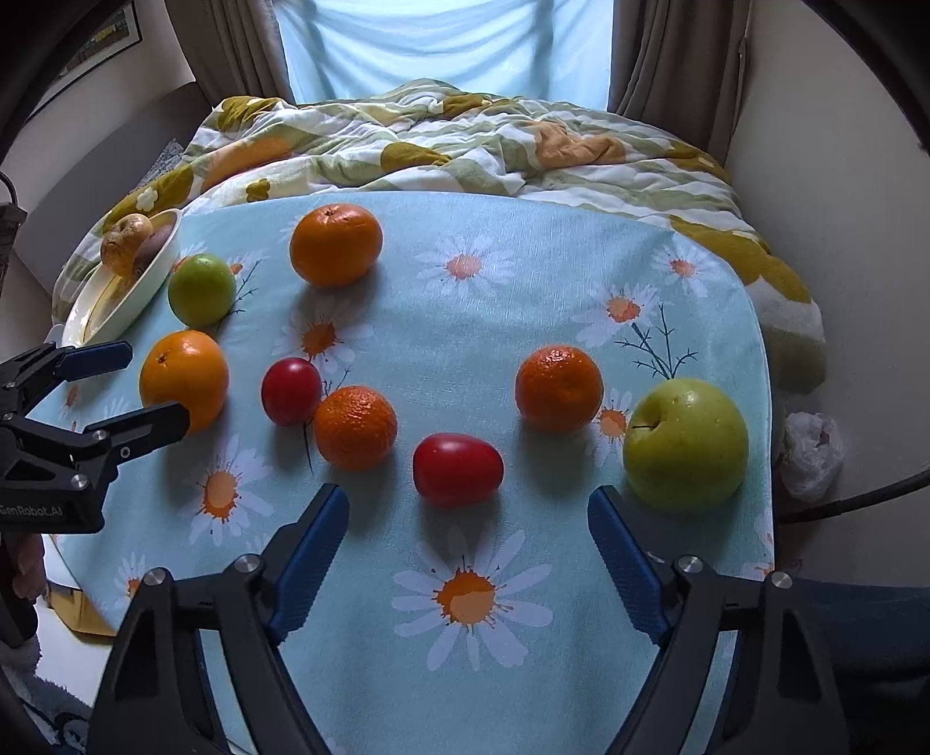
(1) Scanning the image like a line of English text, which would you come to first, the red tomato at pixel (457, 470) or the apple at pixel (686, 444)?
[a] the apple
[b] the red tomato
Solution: b
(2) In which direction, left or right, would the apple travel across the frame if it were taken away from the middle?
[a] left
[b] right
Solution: b
